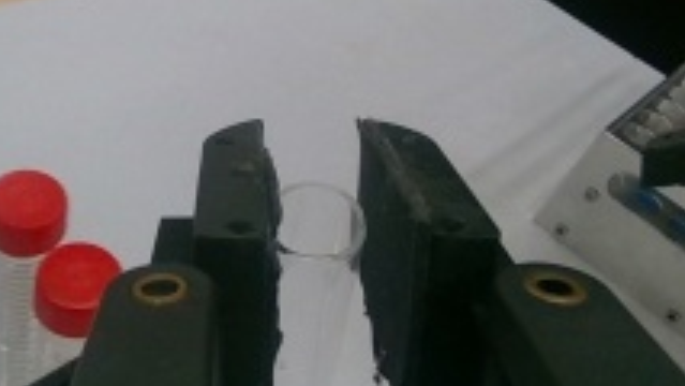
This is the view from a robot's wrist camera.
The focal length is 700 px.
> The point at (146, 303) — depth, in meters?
0.070 meters.
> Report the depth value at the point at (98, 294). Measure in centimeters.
15.5 centimeters.
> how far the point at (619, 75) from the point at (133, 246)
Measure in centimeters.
44.7 centimeters.
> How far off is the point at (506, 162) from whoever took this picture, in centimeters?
47.0 centimeters.
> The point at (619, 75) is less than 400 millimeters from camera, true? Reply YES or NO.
NO.
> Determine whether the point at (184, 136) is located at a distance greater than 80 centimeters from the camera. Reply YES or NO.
NO.
